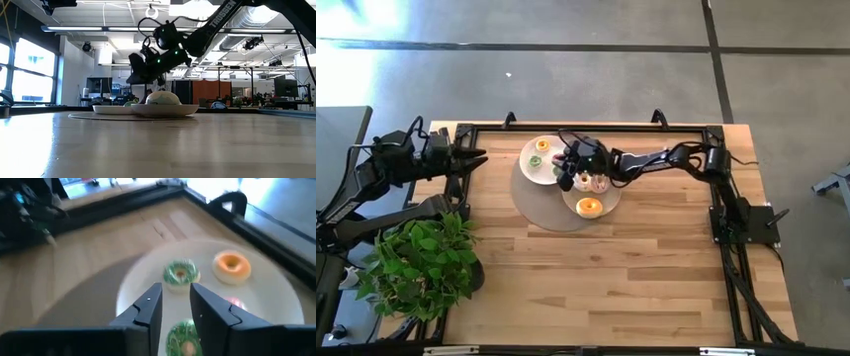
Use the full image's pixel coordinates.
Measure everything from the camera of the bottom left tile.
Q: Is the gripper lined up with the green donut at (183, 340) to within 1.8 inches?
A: nope
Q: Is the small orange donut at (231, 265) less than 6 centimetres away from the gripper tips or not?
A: nope
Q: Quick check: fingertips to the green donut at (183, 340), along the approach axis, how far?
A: 2.0 centimetres forward.
